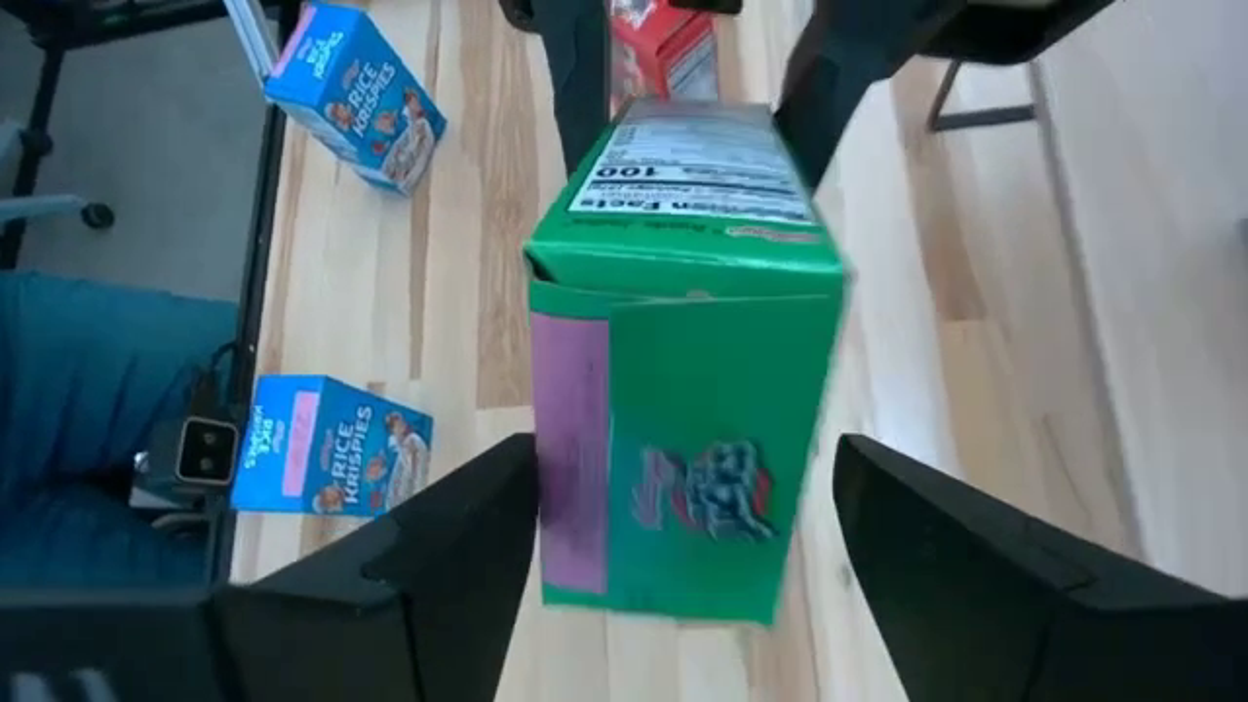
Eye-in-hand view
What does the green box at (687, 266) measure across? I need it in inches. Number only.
1.6
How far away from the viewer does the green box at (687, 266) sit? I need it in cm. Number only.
8.0
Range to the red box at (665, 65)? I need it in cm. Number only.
36.2
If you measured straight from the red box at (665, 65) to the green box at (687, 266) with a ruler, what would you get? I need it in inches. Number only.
12.7
